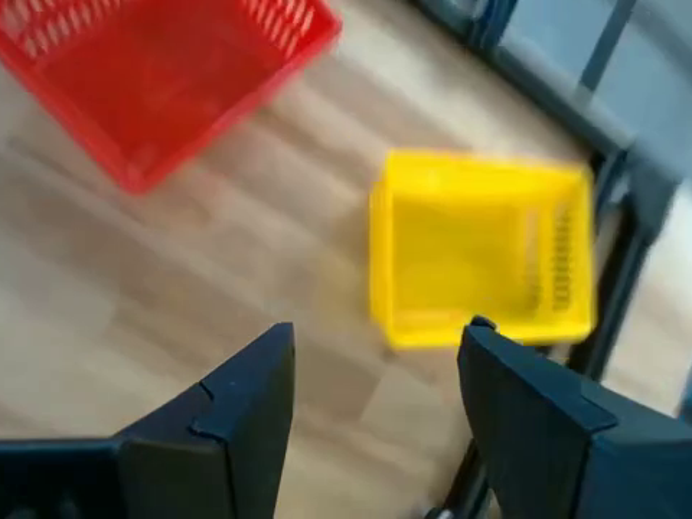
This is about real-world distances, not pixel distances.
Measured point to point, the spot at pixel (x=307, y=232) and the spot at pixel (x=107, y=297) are 12.8 cm apart.
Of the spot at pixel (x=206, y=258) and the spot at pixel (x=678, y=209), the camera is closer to the spot at pixel (x=206, y=258).
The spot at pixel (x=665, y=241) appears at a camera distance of 42.5 cm.
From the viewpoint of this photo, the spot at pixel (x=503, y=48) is 35.8 cm away.
